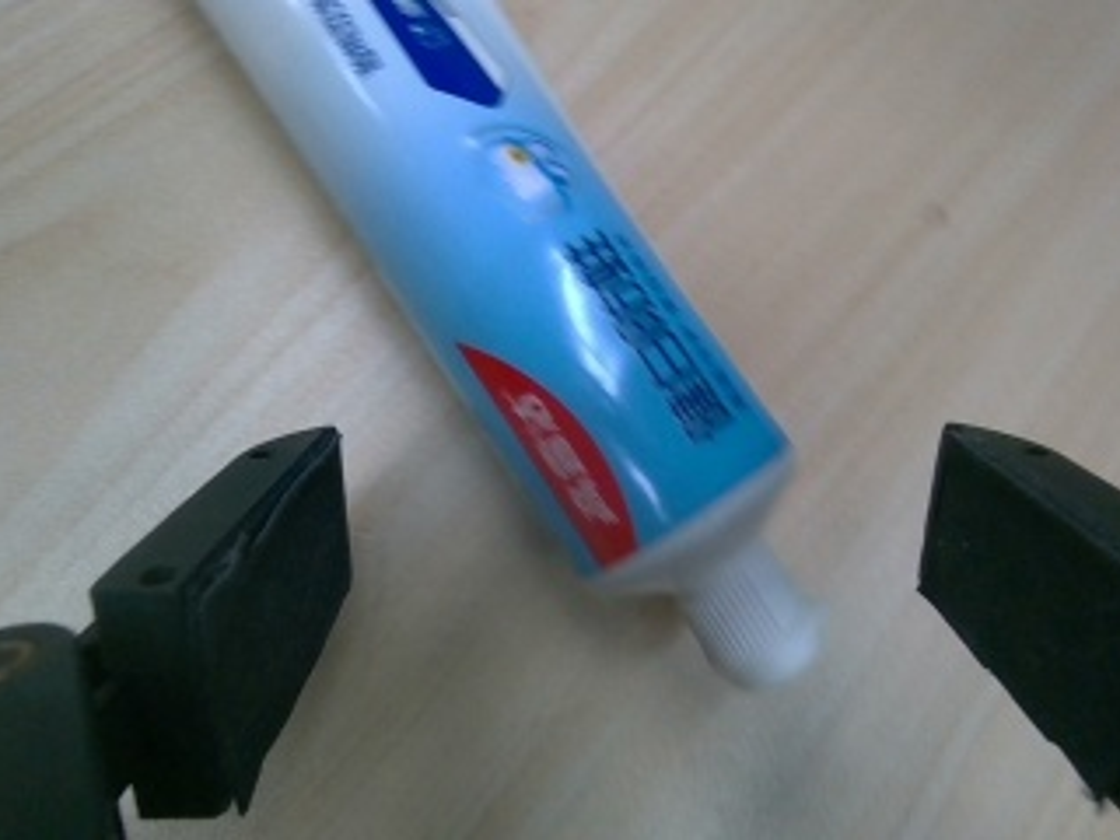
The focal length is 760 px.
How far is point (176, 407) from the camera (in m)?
0.120
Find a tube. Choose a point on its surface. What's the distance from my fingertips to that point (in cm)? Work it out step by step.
Where the fingertips would meet: pixel (632, 463), depth ≈ 11.2 cm
Tube: pixel (638, 439), depth ≈ 10.0 cm
Forward = object depth - fingertip depth = 10.0 - 11.2 = -1.2 cm
Right of the fingertips ≈ 0.0 cm
Down from the fingertips ≈ -0.4 cm
Straight-line distance = √(forward² + right² + down²) = √((-1.2)² + 0.0² + (-0.4)²) = 1.3 cm
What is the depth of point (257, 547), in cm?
7.1
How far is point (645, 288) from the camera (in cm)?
10.6
